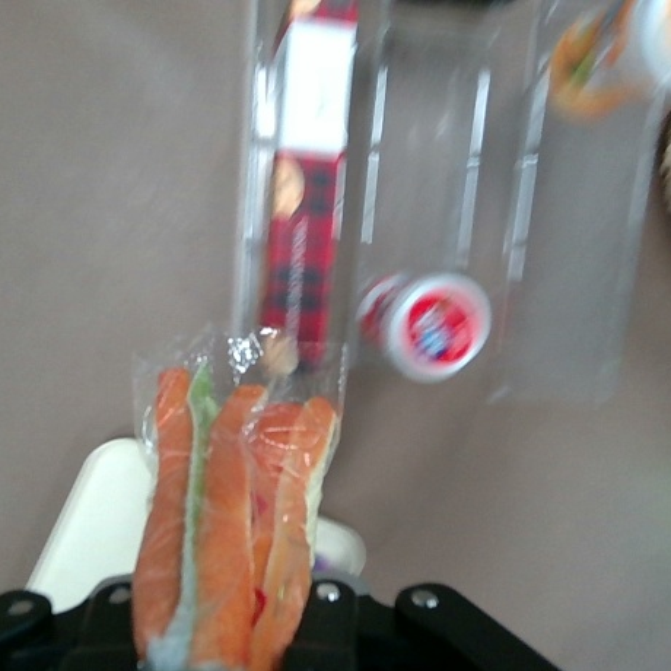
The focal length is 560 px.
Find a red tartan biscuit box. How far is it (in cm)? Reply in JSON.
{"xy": [315, 54], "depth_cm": 34.2}
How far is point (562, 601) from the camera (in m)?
0.560
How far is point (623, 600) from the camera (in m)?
0.566
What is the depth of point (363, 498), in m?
0.520
